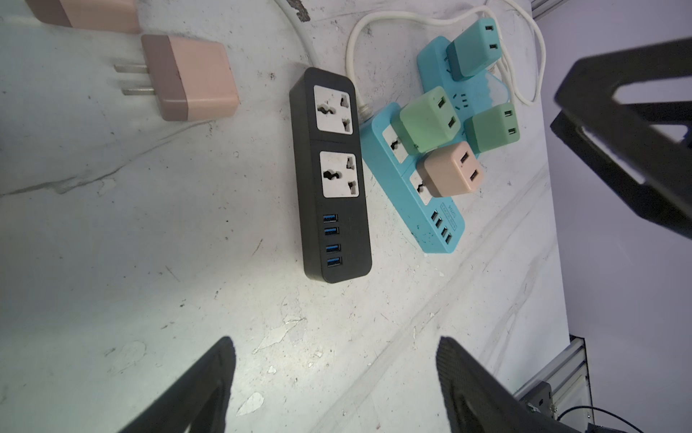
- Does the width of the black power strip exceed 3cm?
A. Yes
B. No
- A
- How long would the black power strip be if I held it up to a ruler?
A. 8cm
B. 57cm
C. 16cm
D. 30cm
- C
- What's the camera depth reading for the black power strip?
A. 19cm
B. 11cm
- A
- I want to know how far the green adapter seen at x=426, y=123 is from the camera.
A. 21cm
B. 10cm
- A
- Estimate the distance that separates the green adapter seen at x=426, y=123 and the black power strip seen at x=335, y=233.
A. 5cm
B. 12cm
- B
